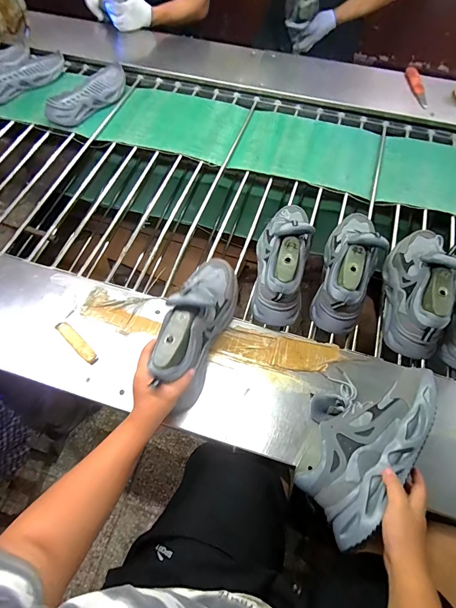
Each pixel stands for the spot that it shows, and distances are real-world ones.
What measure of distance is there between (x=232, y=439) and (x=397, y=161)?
3.213 feet

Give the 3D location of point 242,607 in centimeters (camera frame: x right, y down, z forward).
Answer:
(2.0, 42.3, 46.4)

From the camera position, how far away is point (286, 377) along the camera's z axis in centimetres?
65.9

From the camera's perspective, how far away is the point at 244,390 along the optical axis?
64.6 centimetres

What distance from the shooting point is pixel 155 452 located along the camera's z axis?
1292 millimetres

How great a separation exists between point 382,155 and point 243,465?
39.46 inches

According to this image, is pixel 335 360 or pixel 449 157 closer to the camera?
pixel 335 360

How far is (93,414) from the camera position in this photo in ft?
4.469

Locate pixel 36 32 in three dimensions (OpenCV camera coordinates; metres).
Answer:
(-0.795, -1.124, 1.413)

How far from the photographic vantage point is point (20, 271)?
796 mm

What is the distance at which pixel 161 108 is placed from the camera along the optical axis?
3.857ft

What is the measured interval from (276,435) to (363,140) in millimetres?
977

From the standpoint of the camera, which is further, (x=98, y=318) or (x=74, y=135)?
(x=74, y=135)

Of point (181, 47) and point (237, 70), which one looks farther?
point (181, 47)

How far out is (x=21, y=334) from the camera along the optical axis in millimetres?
707

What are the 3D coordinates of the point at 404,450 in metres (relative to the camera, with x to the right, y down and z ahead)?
(0.266, 0.222, 0.501)

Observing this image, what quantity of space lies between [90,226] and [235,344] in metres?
0.886

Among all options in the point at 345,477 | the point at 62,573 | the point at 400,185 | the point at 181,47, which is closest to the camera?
the point at 62,573

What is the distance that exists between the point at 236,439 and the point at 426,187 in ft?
2.996

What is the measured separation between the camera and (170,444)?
4.281ft

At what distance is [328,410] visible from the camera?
59.8 cm

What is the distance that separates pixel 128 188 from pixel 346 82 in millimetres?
922

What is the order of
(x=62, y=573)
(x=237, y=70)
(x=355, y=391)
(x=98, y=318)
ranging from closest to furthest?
1. (x=62, y=573)
2. (x=355, y=391)
3. (x=98, y=318)
4. (x=237, y=70)
